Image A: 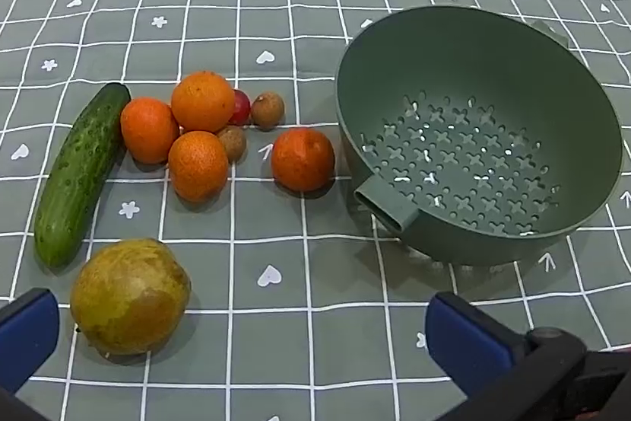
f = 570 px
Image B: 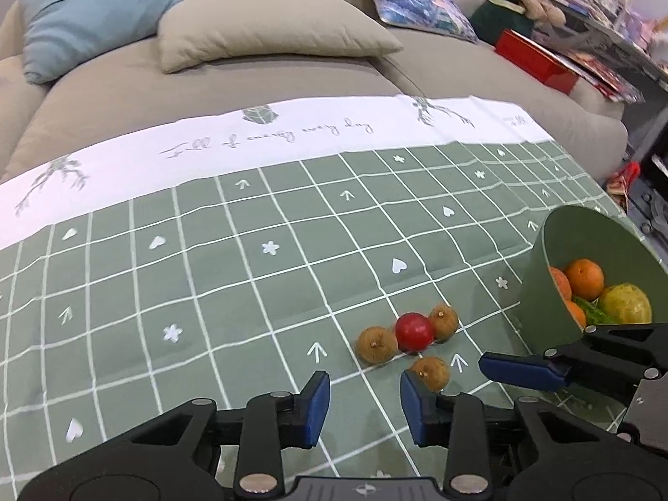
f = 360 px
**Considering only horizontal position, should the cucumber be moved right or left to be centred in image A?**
right

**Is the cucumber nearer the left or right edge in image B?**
right

